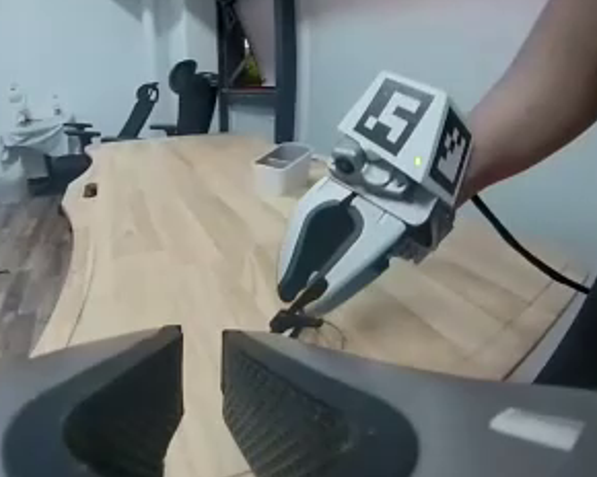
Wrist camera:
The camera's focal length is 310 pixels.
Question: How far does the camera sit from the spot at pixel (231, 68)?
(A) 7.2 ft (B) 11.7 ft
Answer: A

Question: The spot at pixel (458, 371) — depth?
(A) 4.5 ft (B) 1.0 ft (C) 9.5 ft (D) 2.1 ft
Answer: B

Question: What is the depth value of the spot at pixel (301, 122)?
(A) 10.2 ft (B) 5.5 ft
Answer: B

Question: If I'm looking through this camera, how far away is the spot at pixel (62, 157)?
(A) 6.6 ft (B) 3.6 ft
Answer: A

